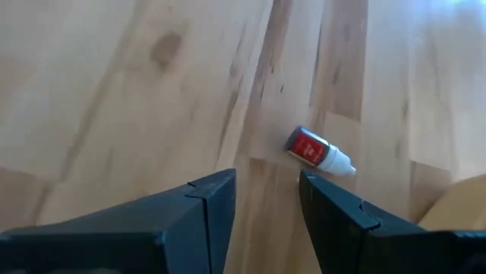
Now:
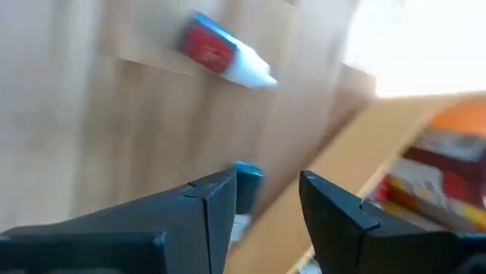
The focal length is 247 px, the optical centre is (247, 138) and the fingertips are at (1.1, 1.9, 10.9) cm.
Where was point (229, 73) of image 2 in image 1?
[322, 164]
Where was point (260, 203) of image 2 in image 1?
out of view
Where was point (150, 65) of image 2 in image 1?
[269, 161]
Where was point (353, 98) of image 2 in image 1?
[430, 189]
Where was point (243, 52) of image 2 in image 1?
[331, 149]
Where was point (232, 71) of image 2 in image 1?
[325, 162]
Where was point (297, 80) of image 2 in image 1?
[372, 171]
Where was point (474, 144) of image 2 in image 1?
out of view
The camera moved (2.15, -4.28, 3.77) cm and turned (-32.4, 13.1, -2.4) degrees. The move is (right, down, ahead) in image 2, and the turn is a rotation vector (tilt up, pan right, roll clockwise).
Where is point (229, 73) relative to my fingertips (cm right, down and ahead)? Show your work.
Same point in image 1: (322, 164)
Lens distortion: small
Corrected for the turn = (322, 164) rotated by (32.4, -13.1, 2.4) degrees = (268, 19)
Shift in y = 19 - 73 = -54 px
Pixels from centre = 19 - 138 = -119 px
Depth = (focal length × move down - pixels from centre × move ahead) / shift = (247 × (-4.28) - (-119) × 3.77) / (-54) = (-1057.16 - (-448.63)) / (-54) = -608.53 / (-54) = 11.3 cm
Right of the camera = (x - centre x) × depth / focal length = (229 - 247) × 11.3 / 247 = -0.8 cm
Down from the camera = (y - centre y) × depth / focal length = (73 - 138) × 11.3 / 247 = -3.0 cm
Offset = (right, down, depth) - fingertips = (-0.8, -3.0, 11.3) - (1.1, 1.9, 10.9) = (-1.9, -4.9, 0.4) cm
Is that point where the fingertips would close? no
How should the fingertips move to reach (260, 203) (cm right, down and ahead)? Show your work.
Same point in image 1: out of view, so can't triangulate
Depth by eye ≈ 15.1 cm
Right of the camera = (x - centre x) × depth / focal length = (260 - 247) × 15.1 / 247 = 0.8 cm
Down from the camera = (y - centre y) × depth / focal length = (203 - 138) × 15.1 / 247 = 4.0 cm
Offset = (right, down, depth) - fingertips = (0.8, 4.0, 15.1) - (1.1, 1.9, 10.9) = (-0.3, 2.1, 4.2) cm
Is that point where the fingertips would close? no
